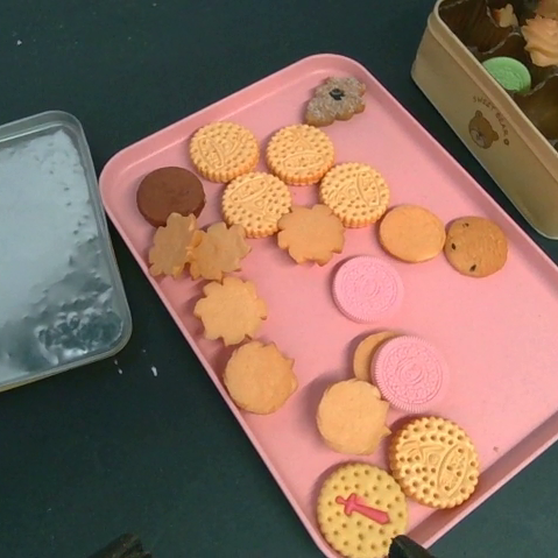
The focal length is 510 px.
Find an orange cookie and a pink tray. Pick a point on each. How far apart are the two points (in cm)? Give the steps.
Orange cookie: pixel (301, 148), depth: about 35.2 cm
Pink tray: pixel (521, 332), depth: about 31.1 cm
Offset in the image plane: about 18.2 cm
Depth offset = 35.2 - 31.1 = 4.1 cm
Straight-line distance = sqrt(offset in the image plane^2 + depth offset^2) = sqrt(18.2^2 + 4.1^2) = 18.7 cm
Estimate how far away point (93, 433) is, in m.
0.289
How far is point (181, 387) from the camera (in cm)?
29.9
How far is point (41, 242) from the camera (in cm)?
32.9
